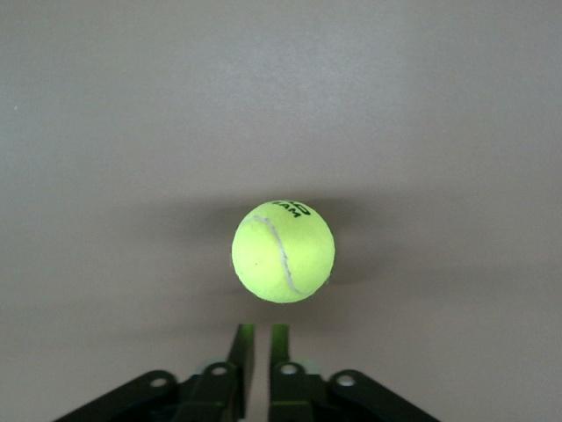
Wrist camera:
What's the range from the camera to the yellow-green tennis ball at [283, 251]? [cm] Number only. 19.4
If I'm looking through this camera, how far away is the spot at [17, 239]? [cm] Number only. 25.2
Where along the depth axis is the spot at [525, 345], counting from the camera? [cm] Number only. 26.6
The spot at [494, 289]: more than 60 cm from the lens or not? No.
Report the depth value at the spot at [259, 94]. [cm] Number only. 22.9
